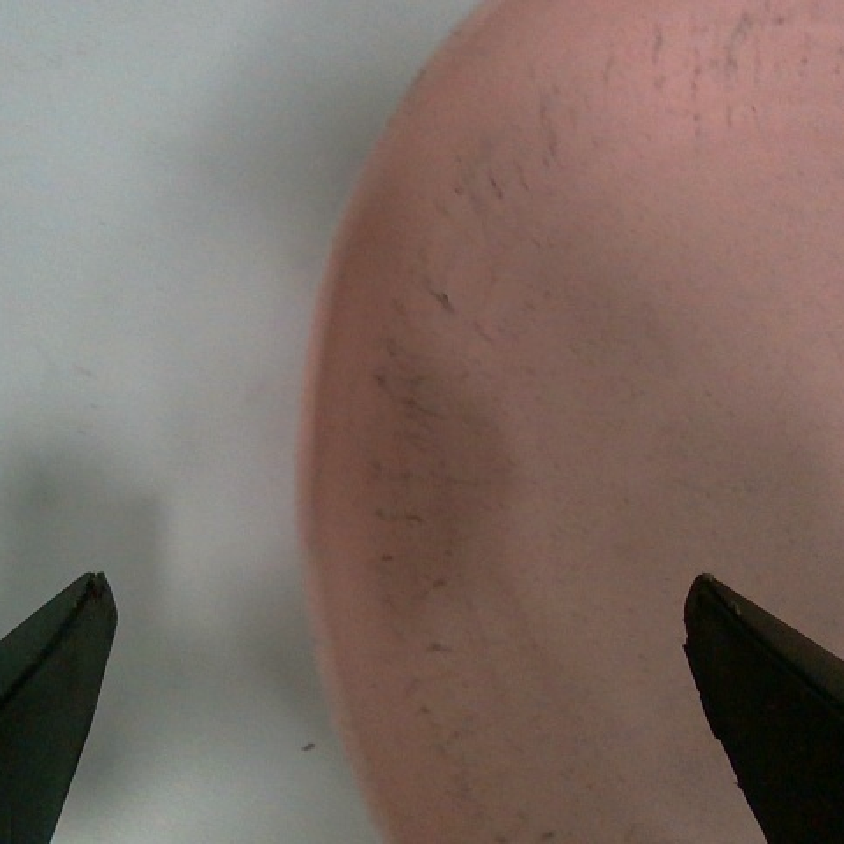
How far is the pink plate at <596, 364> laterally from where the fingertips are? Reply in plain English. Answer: 1.7 inches to the right to line up with the pink plate.
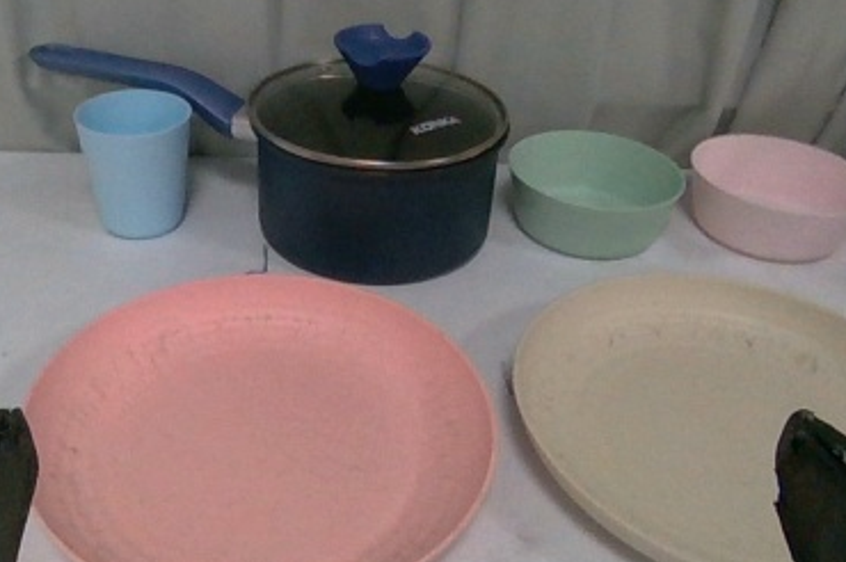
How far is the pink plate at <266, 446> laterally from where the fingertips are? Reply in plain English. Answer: 1.1 inches to the left to line up with the pink plate at <266, 446>.
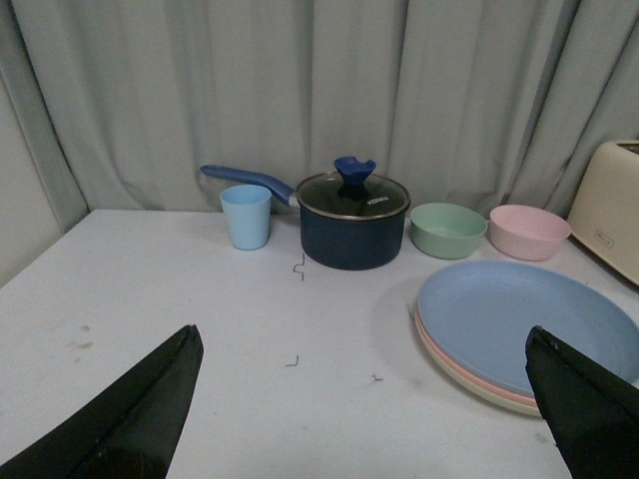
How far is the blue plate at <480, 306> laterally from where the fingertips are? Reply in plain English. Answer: 7.7 inches to the right to line up with the blue plate.
